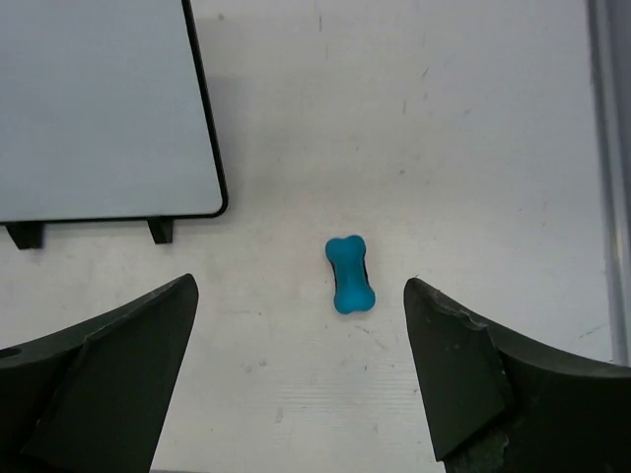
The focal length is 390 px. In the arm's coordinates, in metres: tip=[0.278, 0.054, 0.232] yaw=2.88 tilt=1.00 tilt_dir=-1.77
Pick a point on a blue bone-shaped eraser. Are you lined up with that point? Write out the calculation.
Blue bone-shaped eraser: pixel (345, 251)
Where the gripper would land if lowered vertically: (331, 284)
Gap right in the image ≈ 0.015 m
Gap up in the image ≈ 0.030 m
Image right, in the arm's axes = (cos(yaw), sin(yaw)) = (cos(2.88), sin(2.88)) = (-0.966, 0.259)
Image up, in the arm's axes = (-sin(yaw), cos(yaw)) = (-0.259, -0.966)
Move = gap right × image right + gap up × image up = 0.015 × (-0.966, 0.259) + 0.030 × (-0.259, -0.966) = (-0.022, -0.025) m
New position = tip + move = (0.278, 0.054) + (-0.022, -0.025) = (0.256, 0.029) m
Length of the move = √((-0.022)² + (-0.025)²) = 0.033 m
Lined up (within 0.02 m)? 0.033 ≥ 0.02, so no
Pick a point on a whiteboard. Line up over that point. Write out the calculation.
Whiteboard: pixel (108, 132)
Where the gripper would land if lowered vertically: (331, 284)
Gap right in the image ≈ -0.192 m
Gap up in the image ≈ 0.131 m
Image right, in the arm's axes = (cos(yaw), sin(yaw)) = (cos(2.88), sin(2.88)) = (-0.966, 0.259)
Image up, in the arm's axes = (-sin(yaw), cos(yaw)) = (-0.259, -0.966)
Move = gap right × image right + gap up × image up = -0.192 × (-0.966, 0.259) + 0.131 × (-0.259, -0.966) = (0.152, -0.176) m
New position = tip + move = (0.278, 0.054) + (0.152, -0.176) = (0.430, -0.122) m
Length of the move = √(0.152² + (-0.176)²) = 0.233 m
Lined up before the move (within 0.02 m)? 0.233 ≥ 0.02, so no
